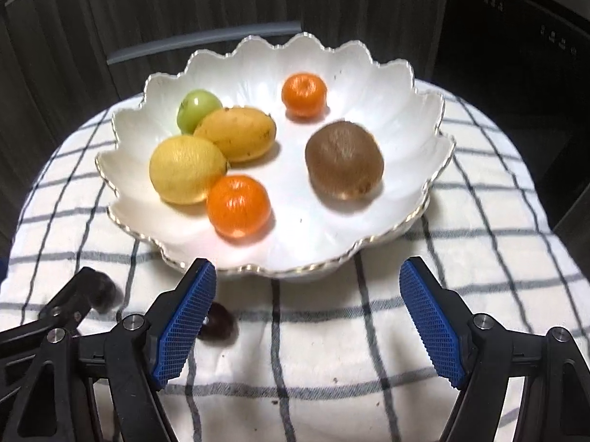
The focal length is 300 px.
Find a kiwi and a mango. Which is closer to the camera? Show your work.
Kiwi: at (344, 159), depth ~ 20.8 cm
Mango: at (238, 134), depth ~ 24.2 cm
Compare the depths: 20.8 < 24.2
Answer: kiwi
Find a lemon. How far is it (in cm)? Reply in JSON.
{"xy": [187, 176], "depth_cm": 20.5}
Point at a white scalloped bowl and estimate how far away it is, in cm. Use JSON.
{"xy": [404, 90], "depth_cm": 26.4}
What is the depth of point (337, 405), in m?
0.139
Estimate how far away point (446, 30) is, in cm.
69.2
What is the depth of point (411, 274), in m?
0.104
